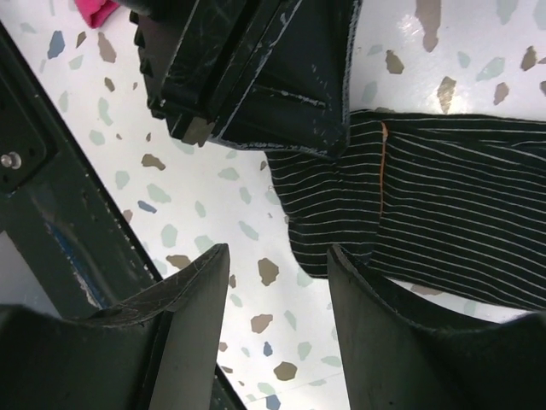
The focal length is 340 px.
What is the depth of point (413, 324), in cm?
6.0
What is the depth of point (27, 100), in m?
0.248
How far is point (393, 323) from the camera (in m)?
0.064
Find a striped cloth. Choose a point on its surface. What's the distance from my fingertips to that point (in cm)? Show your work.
Where the fingertips would meet: pixel (276, 250), depth: about 14.9 cm
Striped cloth: pixel (446, 215), depth: about 17.6 cm
Forward = object depth - fingertip depth = 17.6 - 14.9 = 2.7 cm
Right of the fingertips: about 8.9 cm
Down from the fingertips: about -1.5 cm
Straight-line distance = sqrt(forward^2 + right^2 + down^2) = sqrt(2.7^2 + 8.9^2 + (-1.5)^2) = 9.4 cm
